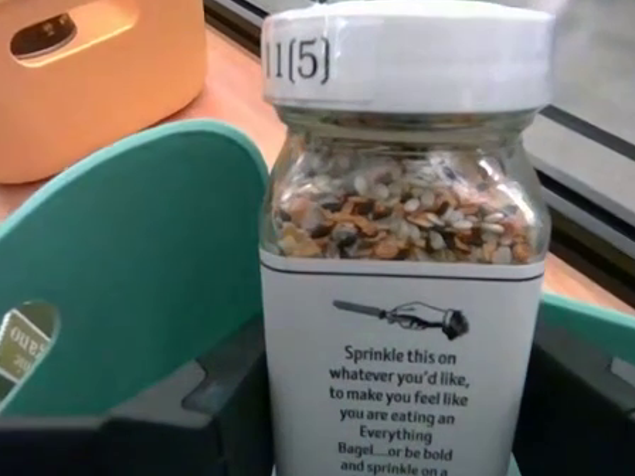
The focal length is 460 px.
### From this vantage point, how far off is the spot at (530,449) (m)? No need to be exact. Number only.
0.08

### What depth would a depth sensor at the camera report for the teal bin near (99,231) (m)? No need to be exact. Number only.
0.10

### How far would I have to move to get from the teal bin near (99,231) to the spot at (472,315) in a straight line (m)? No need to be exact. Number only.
0.08

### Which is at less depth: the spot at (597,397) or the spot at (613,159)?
spot at (597,397)

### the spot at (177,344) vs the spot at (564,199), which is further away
spot at (564,199)

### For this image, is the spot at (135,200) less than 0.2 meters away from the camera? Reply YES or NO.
YES

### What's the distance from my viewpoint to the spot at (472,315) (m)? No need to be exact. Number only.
0.07

